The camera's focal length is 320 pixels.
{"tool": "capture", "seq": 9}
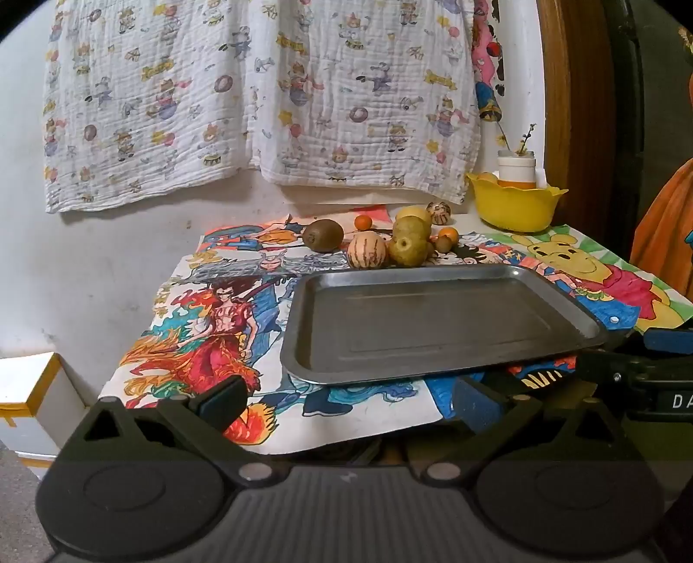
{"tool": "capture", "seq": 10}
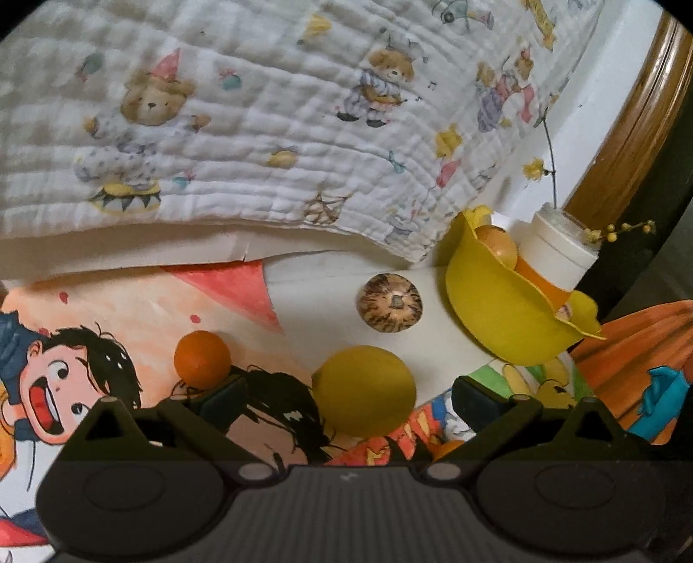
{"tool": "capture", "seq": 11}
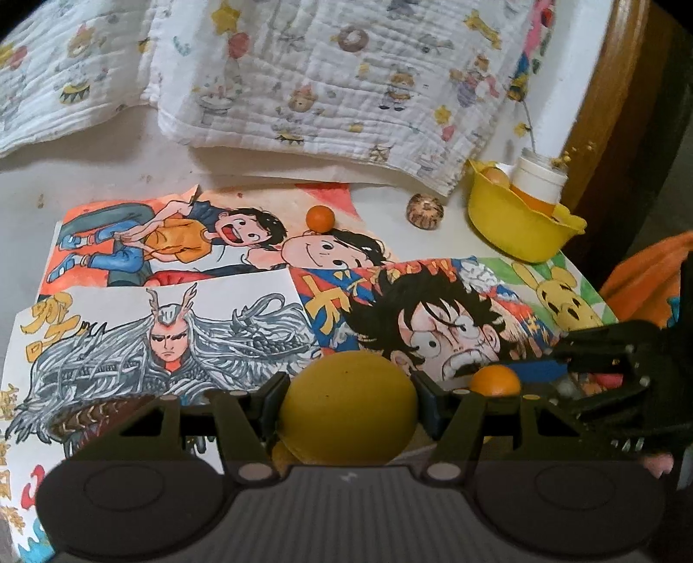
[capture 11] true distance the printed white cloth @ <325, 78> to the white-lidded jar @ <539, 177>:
12.6in.
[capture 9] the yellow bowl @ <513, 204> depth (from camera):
20.9in.
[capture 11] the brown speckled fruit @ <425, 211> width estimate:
2.0in.
